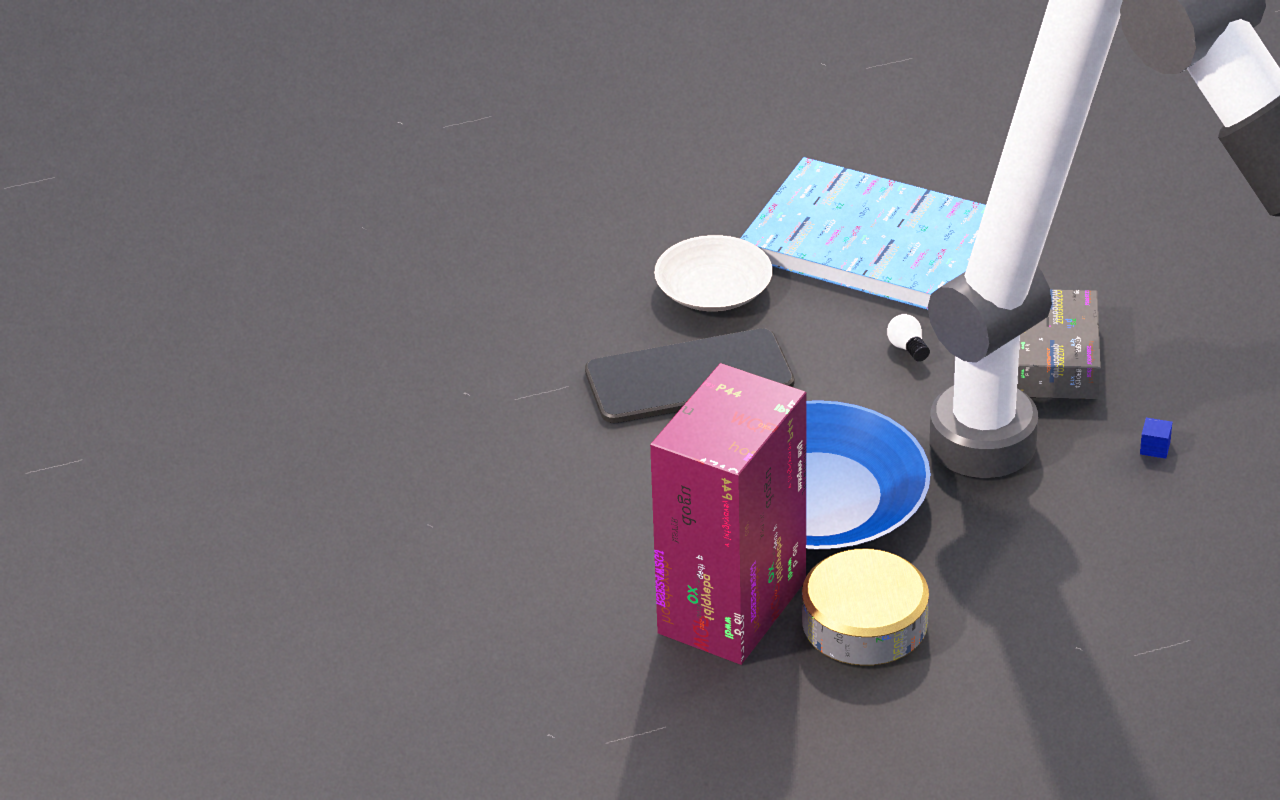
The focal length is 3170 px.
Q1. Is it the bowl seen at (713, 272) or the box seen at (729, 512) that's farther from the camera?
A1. The bowl.

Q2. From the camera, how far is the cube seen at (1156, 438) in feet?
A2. ~7.4 ft.

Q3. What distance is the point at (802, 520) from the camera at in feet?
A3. ~7.0 ft.

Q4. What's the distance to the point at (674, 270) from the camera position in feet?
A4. ~8.0 ft.

